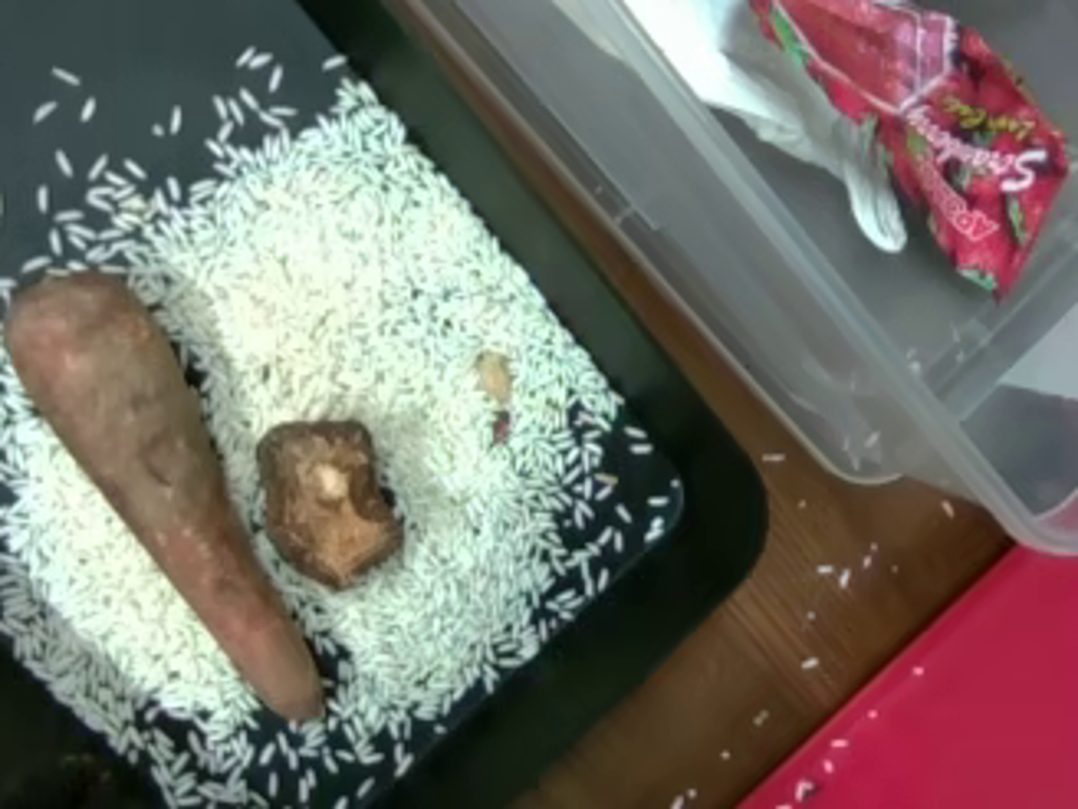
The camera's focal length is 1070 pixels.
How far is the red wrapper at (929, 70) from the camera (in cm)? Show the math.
Actual size ≈ 3.8 cm
Endpoints: (867, 121), (974, 34)
Apparent size = √((974 − 867)² + (121 − 34)²) = 138 px
Distance from the camera = focal length × actual size ÷ apparent size = 1070 × 3.8 ÷ 138 = 29.5 cm
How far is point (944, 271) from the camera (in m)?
0.332
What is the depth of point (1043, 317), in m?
0.326
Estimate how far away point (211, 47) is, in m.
0.270
